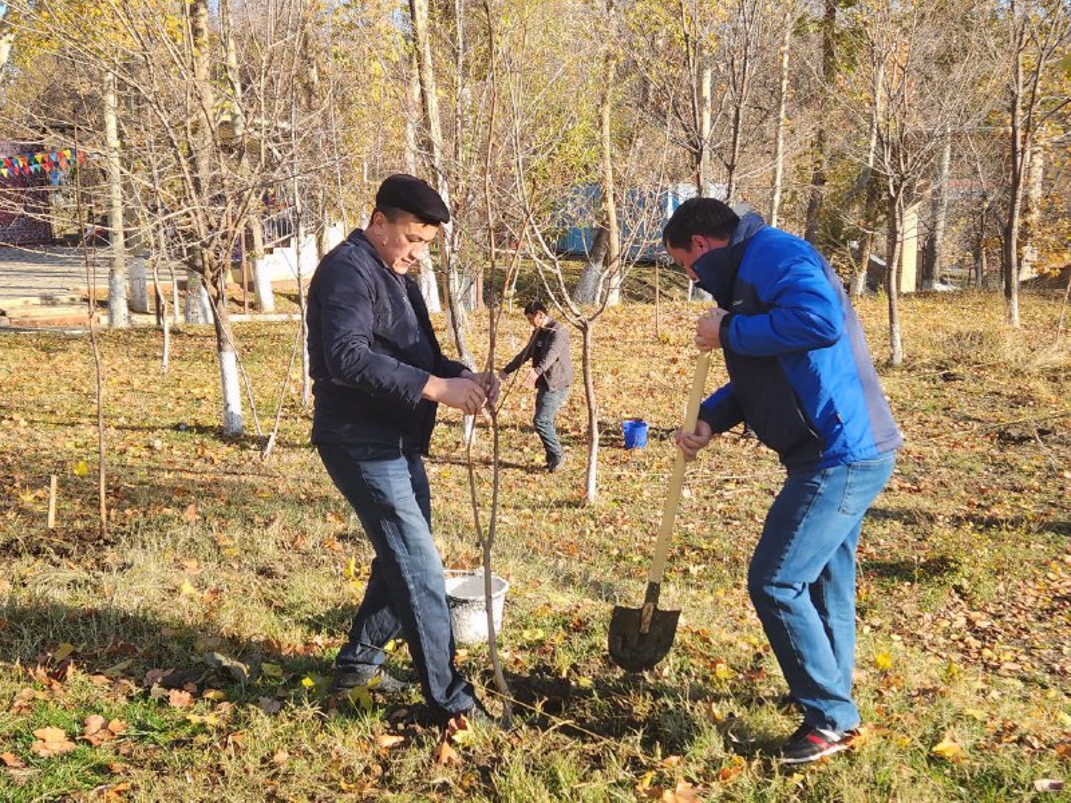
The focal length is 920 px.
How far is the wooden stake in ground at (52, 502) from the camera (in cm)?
565.2
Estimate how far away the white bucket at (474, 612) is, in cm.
403.9
